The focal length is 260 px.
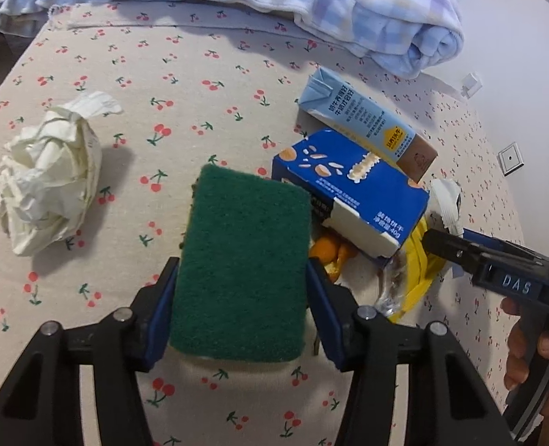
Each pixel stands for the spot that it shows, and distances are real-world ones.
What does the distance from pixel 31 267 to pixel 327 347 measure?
0.154 m

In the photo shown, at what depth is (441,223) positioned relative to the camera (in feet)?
0.748

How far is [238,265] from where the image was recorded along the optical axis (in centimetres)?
10.8

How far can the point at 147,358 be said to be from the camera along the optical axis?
0.061 metres

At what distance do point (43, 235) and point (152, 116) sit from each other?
0.111 meters

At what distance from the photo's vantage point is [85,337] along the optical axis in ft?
0.199

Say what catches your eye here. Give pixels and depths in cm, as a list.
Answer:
- soft green rectangular scouring sponge [241,267]: 10.8 cm
- cherry-print bed [169,72]: 17.5 cm

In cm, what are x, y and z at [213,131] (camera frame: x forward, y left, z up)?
(17.0, 4.2, 6.3)

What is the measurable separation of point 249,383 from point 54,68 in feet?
0.932

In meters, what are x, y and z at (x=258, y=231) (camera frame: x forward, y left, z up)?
(0.116, 0.007, -0.004)

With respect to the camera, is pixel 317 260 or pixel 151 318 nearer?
pixel 151 318

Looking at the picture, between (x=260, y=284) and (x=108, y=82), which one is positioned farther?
(x=108, y=82)

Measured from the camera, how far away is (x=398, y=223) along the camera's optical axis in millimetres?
137

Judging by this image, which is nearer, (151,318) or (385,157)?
(151,318)

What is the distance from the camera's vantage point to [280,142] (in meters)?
0.188

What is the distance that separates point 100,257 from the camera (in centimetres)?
11.7

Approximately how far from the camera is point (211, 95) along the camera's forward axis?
0.181 meters

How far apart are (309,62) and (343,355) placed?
279 mm
